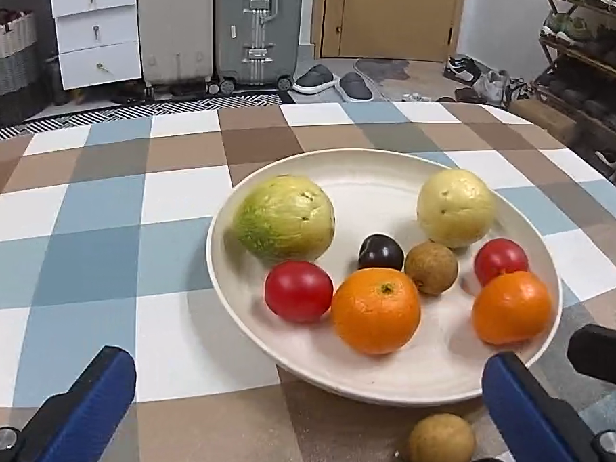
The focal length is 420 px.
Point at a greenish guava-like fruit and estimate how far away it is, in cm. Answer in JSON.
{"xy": [284, 226], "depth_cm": 20.1}
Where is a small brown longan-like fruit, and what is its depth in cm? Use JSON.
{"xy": [442, 443], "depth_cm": 13.6}
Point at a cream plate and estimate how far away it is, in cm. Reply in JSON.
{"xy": [388, 165], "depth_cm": 29.8}
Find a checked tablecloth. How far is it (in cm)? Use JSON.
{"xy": [49, 240], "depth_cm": 23.9}
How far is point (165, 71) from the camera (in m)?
1.532
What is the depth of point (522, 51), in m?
1.842
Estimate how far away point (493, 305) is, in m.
0.176
